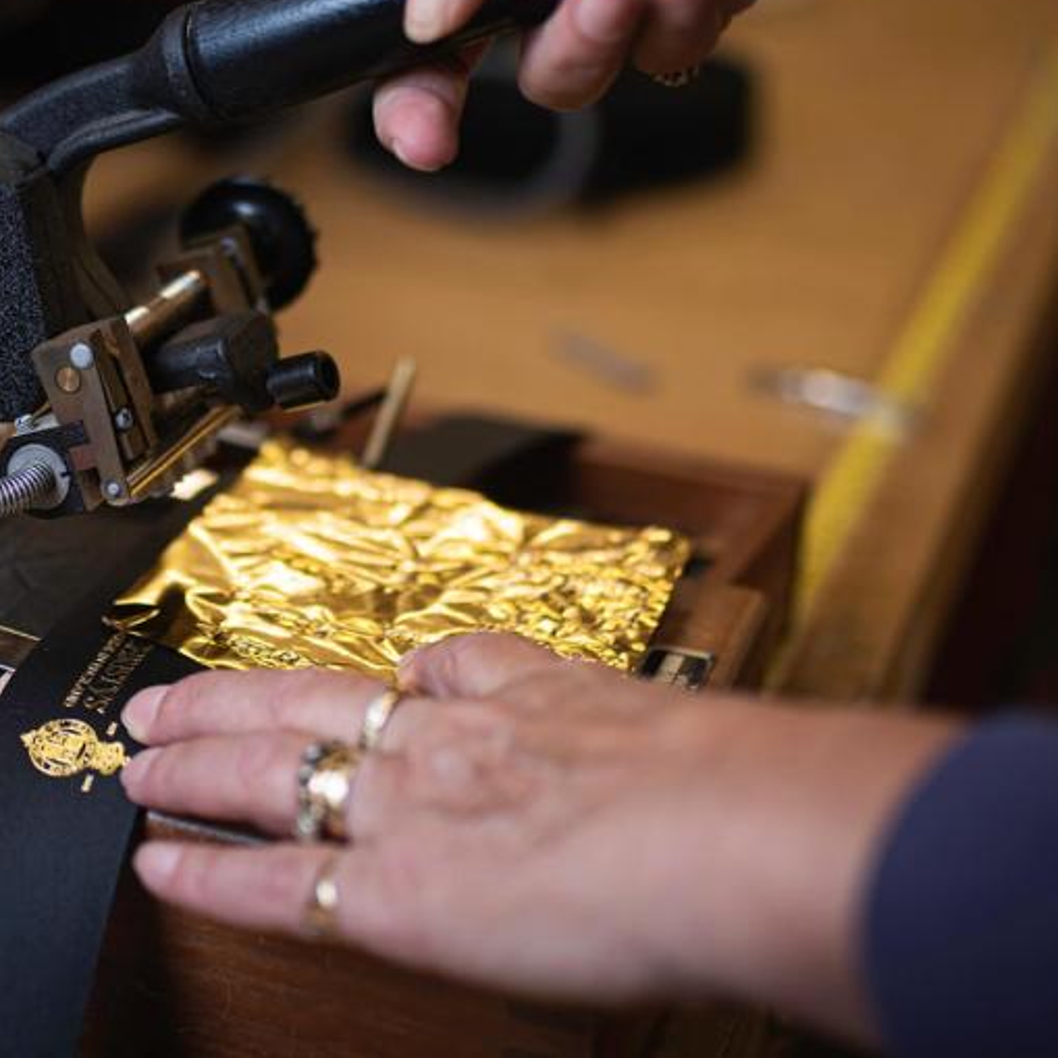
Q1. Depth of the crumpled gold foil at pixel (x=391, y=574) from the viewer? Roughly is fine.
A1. 770 millimeters

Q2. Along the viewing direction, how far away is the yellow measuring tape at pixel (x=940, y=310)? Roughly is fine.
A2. 1199 millimeters

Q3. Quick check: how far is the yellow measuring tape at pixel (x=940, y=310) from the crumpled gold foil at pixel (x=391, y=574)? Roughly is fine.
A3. 494 millimeters

